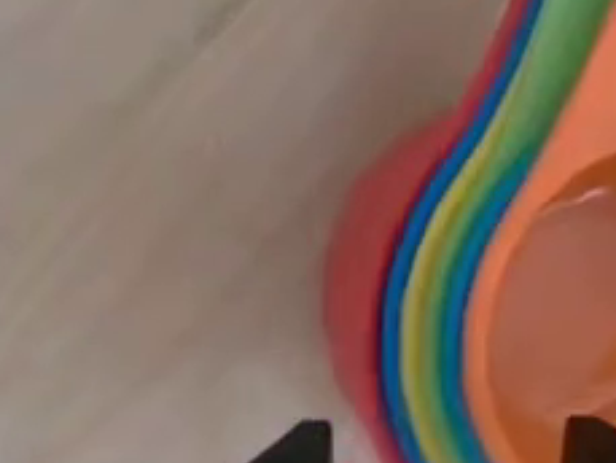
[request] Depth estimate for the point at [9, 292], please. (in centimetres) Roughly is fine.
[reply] 17 cm
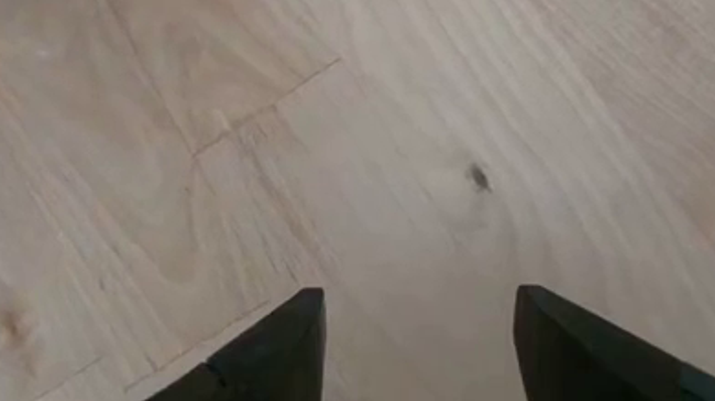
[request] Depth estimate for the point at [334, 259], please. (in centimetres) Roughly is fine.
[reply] 15 cm
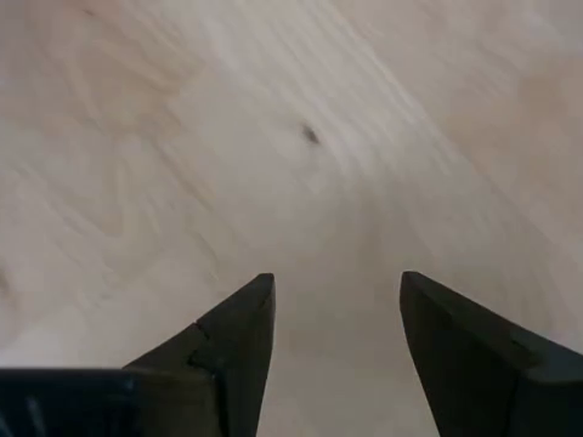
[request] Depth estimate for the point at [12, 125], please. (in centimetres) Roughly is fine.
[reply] 15 cm
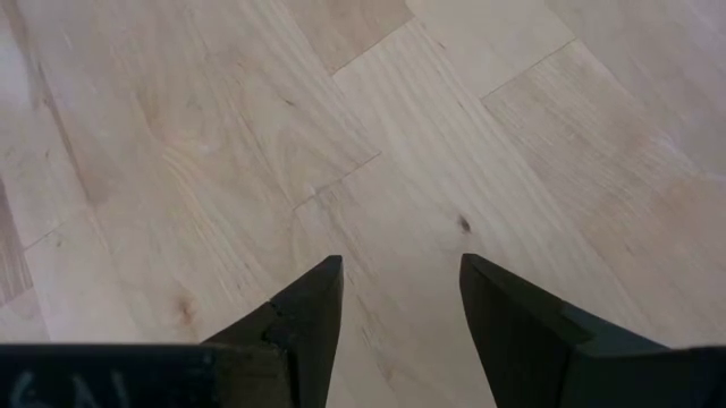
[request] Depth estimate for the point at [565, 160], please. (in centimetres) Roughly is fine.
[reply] 14 cm
